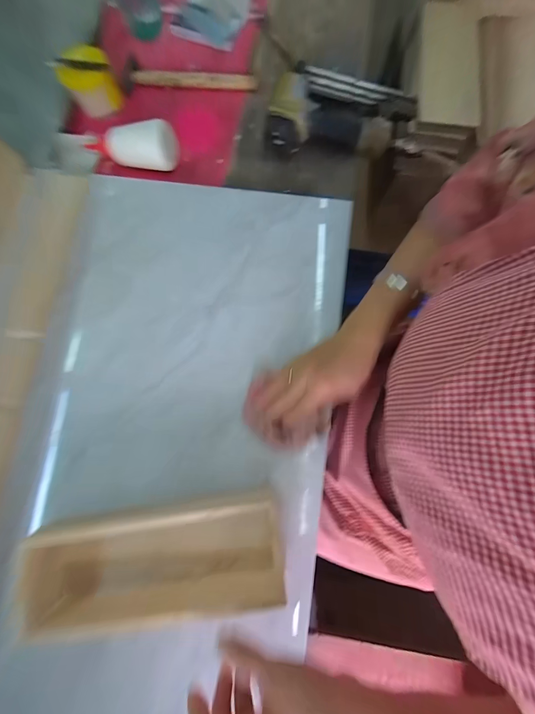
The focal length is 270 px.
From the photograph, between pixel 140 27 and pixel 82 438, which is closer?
pixel 82 438

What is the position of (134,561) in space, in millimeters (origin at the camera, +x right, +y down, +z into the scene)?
(-169, 259, 349)

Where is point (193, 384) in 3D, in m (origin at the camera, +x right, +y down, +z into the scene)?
(-0.104, 0.038, 0.387)

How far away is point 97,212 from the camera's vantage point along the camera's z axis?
1.457 ft

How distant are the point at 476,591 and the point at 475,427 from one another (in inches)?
3.63

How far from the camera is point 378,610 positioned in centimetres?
68.4

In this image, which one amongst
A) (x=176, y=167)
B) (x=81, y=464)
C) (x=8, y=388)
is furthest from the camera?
(x=176, y=167)

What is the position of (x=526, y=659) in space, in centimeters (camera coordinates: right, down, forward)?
(12.8, 14.9, 13.6)

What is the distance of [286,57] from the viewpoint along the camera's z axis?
500 mm

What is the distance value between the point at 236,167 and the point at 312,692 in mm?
646

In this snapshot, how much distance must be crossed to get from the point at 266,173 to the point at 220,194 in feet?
0.32

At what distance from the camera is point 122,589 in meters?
0.34

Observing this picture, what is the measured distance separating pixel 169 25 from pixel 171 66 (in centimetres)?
5.4

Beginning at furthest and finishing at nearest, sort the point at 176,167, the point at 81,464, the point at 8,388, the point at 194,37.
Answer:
1. the point at 194,37
2. the point at 176,167
3. the point at 8,388
4. the point at 81,464

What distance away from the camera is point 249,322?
0.40 m

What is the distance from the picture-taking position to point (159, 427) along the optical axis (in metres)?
0.37

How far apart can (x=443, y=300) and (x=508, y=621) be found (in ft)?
0.66

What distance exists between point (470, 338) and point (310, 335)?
22.9 centimetres

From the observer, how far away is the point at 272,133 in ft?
1.39

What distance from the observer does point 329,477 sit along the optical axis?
0.42 metres

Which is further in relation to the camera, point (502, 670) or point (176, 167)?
point (176, 167)

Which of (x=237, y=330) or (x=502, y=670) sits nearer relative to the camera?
(x=502, y=670)

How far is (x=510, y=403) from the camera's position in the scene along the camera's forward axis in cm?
14.2
